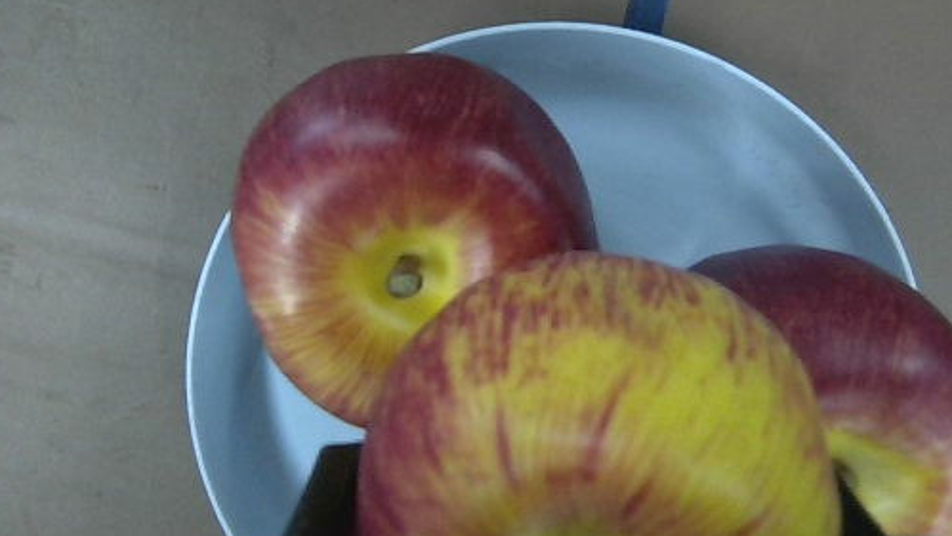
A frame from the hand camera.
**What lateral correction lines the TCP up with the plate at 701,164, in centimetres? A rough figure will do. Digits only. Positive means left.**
-4

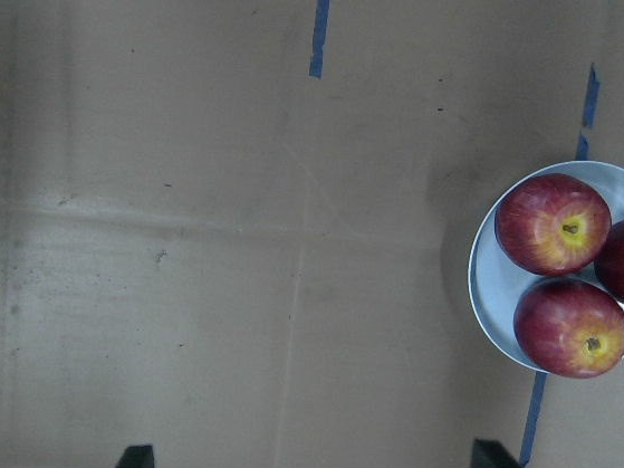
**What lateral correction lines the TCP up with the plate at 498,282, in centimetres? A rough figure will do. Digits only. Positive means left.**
-19

